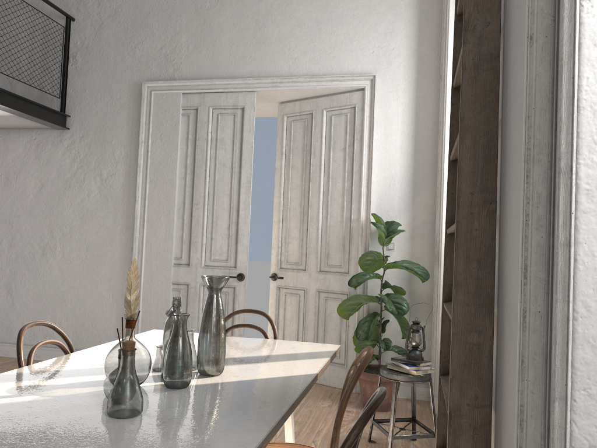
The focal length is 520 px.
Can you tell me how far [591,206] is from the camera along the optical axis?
0.70 m

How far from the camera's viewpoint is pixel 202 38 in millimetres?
5229

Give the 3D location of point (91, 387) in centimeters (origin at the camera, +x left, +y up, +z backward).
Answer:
(71, -54, -178)

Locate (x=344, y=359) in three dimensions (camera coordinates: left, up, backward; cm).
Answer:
(-43, -122, -483)

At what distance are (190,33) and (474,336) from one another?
4.80 meters

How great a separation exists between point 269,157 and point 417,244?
42149mm

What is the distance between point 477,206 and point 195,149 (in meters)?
4.23

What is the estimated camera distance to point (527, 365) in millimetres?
802

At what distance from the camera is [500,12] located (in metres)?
1.37

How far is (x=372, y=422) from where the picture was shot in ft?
11.5

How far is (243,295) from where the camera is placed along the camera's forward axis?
502 cm

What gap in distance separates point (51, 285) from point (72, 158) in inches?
53.8

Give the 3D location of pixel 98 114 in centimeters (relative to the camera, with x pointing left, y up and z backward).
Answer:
(211, 121, -545)

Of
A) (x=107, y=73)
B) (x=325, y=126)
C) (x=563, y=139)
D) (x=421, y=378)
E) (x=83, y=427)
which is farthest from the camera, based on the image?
(x=107, y=73)

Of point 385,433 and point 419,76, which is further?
point 419,76

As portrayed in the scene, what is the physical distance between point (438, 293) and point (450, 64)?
1908mm

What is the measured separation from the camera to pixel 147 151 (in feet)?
17.4

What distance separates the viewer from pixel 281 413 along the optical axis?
1.58 m

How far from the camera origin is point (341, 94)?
5.00m

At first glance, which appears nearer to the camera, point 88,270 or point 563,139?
point 563,139

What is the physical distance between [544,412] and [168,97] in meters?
5.08

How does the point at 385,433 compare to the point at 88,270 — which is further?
the point at 88,270

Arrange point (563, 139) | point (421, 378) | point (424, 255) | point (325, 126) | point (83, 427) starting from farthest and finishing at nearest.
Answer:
point (325, 126), point (424, 255), point (421, 378), point (83, 427), point (563, 139)
